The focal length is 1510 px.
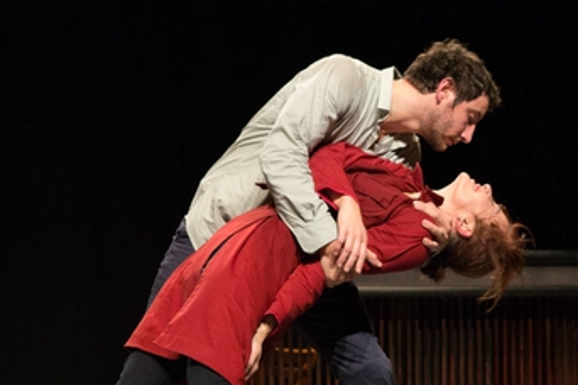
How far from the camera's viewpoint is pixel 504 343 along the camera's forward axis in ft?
17.1

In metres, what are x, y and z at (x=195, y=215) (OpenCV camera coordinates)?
(-0.21, 0.05, 3.41)

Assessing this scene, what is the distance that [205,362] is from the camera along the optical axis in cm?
301

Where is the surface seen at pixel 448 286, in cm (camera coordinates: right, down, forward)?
(55, 32, 513)

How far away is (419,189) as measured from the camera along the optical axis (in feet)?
10.8

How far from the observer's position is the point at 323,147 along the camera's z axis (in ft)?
10.6

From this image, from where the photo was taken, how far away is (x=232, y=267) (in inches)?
121

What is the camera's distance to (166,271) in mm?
3433

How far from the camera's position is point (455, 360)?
5180mm

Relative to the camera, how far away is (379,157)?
3.31m

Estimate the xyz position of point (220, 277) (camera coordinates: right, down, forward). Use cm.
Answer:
(-14, 17, 306)

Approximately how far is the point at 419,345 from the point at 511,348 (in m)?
0.32

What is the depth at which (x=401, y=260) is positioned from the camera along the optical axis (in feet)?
10.5
